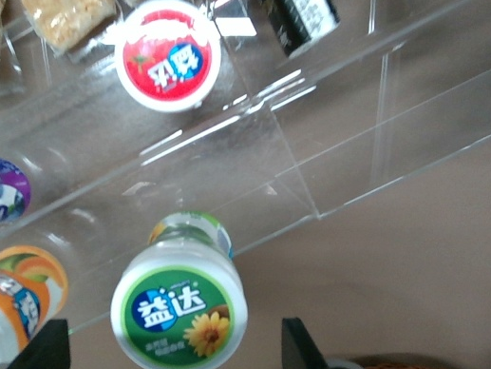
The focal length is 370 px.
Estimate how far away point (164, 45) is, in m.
0.184
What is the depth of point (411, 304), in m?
0.387
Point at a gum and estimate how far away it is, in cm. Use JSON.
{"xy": [179, 311], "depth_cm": 14.5}
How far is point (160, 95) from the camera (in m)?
0.189
